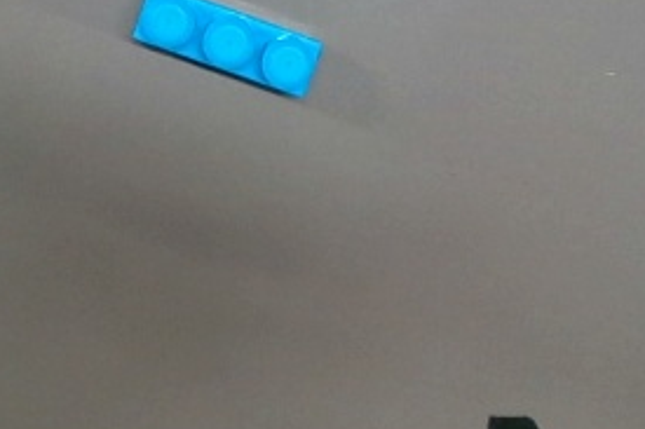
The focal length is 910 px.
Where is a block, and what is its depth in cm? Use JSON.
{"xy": [186, 26], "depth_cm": 45.7}
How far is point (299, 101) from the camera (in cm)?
51.8
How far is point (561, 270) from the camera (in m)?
0.547
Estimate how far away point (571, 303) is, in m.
0.550
